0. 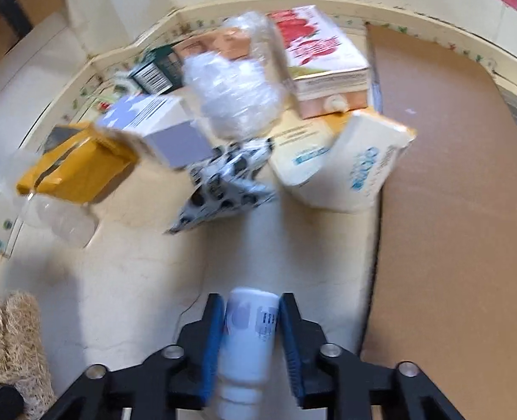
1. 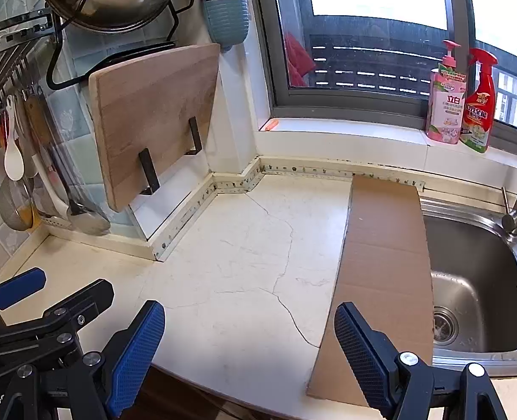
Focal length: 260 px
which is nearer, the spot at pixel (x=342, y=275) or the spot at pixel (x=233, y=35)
spot at pixel (x=342, y=275)
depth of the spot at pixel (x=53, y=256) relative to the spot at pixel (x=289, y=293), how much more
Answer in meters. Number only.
0.176
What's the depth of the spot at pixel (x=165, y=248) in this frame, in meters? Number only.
0.560
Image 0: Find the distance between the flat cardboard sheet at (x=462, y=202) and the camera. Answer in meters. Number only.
0.142
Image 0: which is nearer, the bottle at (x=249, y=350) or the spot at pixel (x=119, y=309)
bottle at (x=249, y=350)
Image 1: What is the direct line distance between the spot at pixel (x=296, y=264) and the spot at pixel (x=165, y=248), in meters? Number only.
0.293
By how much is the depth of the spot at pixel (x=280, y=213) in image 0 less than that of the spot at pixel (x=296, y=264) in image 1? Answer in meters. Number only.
0.316
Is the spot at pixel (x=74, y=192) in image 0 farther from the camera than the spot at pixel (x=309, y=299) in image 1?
No.
